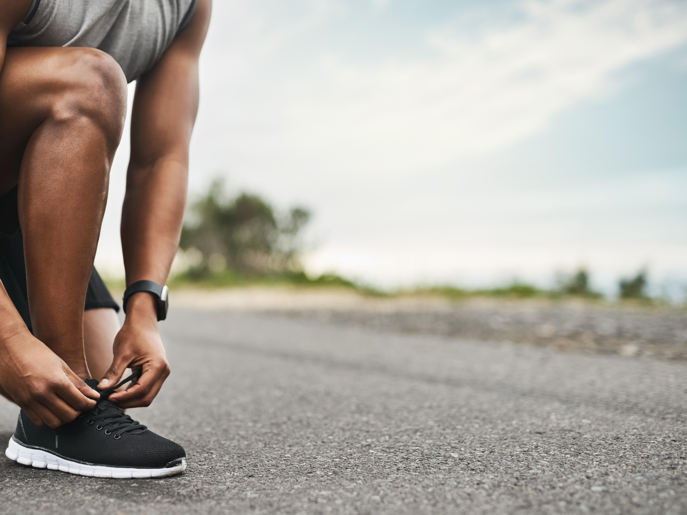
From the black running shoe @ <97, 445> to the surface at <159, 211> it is 439 millimetres.
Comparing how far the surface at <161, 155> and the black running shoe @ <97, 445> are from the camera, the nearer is the black running shoe @ <97, 445>.
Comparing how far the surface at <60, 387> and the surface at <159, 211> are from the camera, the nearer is the surface at <60, 387>.
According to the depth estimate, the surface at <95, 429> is 1193 millimetres from the camera.
